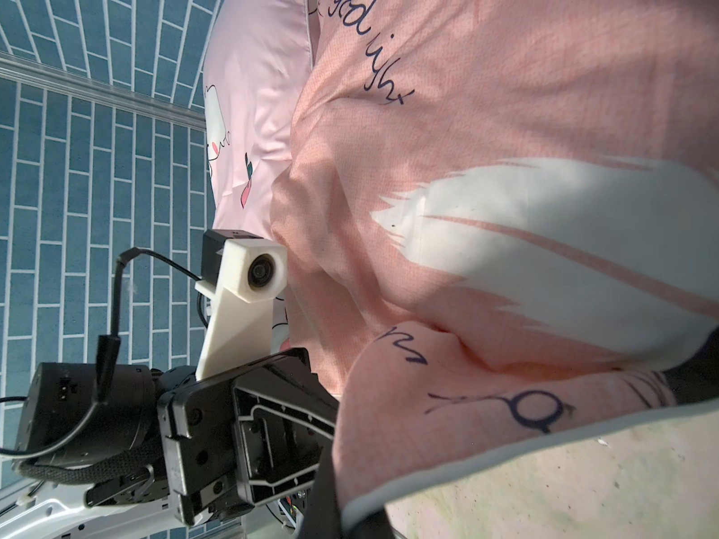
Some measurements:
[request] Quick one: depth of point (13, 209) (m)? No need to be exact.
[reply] 0.56 m
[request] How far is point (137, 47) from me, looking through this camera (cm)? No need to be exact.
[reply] 58 cm
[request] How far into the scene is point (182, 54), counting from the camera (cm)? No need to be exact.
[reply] 60 cm
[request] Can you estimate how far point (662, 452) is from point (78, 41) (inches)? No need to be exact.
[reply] 37 in
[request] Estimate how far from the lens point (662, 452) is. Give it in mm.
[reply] 186 mm
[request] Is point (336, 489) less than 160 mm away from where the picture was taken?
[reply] yes
